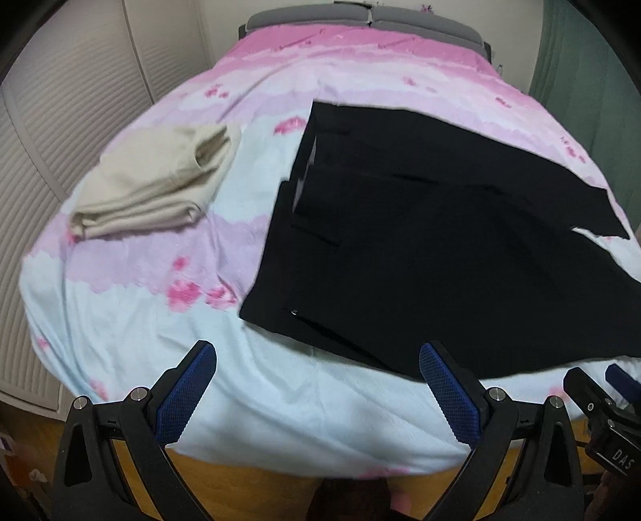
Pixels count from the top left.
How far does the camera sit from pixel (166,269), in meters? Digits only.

0.273

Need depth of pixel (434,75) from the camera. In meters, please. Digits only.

0.548

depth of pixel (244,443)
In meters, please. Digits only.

0.167

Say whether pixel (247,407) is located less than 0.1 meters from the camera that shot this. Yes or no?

no

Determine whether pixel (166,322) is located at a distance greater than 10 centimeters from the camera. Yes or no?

yes

